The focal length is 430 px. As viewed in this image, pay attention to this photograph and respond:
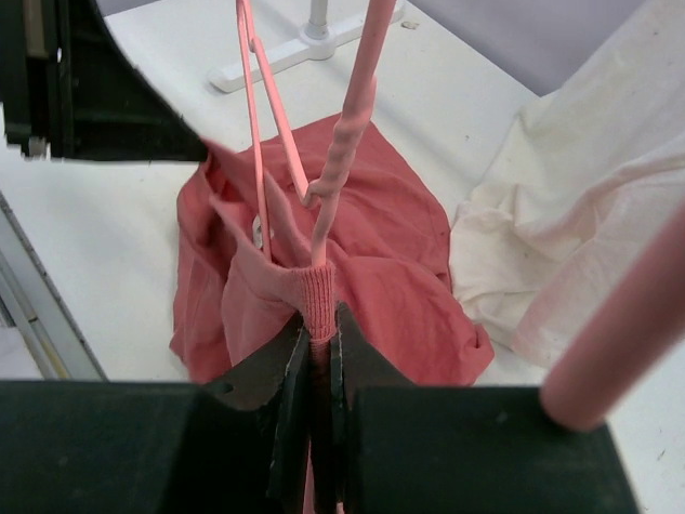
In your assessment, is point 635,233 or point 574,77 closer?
point 635,233

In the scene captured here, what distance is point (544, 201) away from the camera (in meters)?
0.493

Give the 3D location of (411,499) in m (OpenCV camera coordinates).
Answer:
(0.005, 0.017, 0.029)

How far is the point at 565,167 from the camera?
0.518 m

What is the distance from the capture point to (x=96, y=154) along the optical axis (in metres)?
0.232

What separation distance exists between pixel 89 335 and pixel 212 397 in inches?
17.42

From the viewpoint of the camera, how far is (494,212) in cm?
49.0

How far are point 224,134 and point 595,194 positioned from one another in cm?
44.4

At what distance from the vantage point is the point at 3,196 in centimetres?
47.8

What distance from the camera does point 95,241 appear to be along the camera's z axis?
1.506ft

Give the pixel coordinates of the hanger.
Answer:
(345, 159)

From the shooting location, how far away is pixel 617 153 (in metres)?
0.400

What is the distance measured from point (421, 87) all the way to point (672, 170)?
48.7cm

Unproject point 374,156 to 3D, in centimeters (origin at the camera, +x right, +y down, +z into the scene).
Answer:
(4.3, -13.2, 55.8)

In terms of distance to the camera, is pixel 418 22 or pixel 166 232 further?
pixel 418 22

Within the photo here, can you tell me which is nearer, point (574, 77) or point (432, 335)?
point (432, 335)

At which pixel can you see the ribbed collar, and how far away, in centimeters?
(319, 294), 10.7 centimeters

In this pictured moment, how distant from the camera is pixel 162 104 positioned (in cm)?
24.5

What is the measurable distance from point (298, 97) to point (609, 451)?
629 mm
